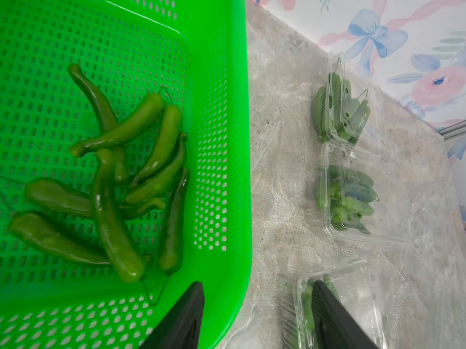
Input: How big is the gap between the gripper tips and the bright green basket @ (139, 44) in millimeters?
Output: That's about 294 mm.
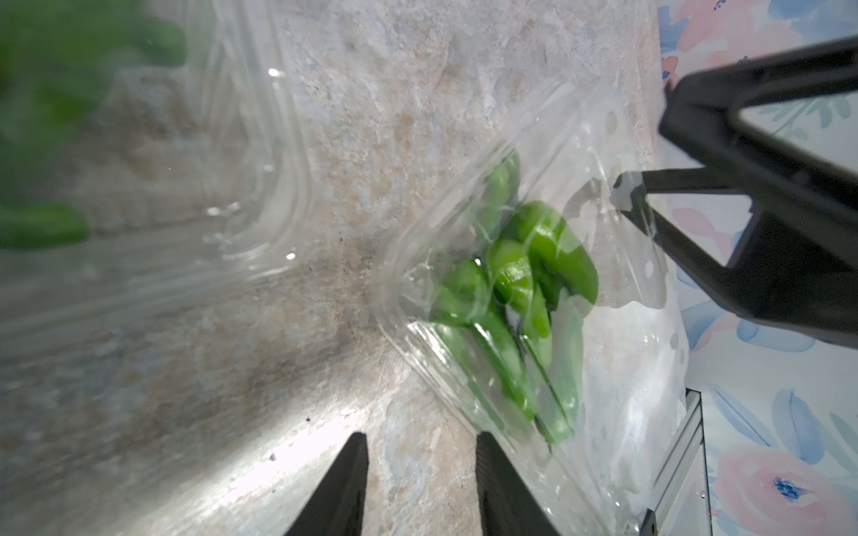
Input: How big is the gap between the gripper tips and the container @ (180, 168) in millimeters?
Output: That's about 111 mm.
